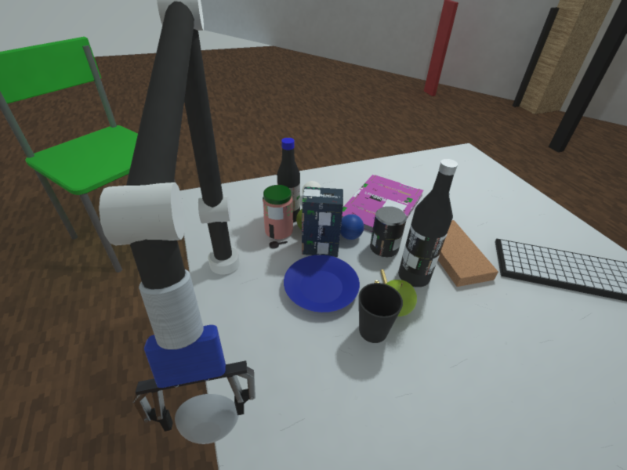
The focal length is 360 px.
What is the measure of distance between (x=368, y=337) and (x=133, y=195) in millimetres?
526

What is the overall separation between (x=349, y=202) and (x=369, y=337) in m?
0.449

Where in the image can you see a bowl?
(206, 418)

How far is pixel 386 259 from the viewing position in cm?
89.2

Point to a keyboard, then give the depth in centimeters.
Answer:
(563,269), 86.1 centimeters

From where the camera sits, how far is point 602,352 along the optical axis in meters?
0.711

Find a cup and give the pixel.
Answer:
[378, 305]

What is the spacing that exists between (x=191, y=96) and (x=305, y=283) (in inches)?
17.57

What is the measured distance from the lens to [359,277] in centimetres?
84.4

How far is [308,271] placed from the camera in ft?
2.775

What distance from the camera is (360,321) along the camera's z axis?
697mm

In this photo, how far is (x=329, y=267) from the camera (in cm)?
85.4

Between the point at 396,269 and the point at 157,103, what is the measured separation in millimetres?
644

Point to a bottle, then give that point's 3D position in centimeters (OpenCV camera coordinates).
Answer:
[290,174], at (-5.7, -15.1, 89.3)

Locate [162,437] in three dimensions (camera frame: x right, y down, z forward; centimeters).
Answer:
(-47.7, 64.0, 113.5)

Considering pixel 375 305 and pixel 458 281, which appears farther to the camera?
pixel 458 281

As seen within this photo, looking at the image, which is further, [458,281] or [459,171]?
[459,171]

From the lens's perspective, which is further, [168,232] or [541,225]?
[541,225]

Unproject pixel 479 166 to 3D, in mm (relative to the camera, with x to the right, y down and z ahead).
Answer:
(579, -240, 1256)

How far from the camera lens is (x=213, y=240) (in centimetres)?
78.6

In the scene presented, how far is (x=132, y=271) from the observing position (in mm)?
1662
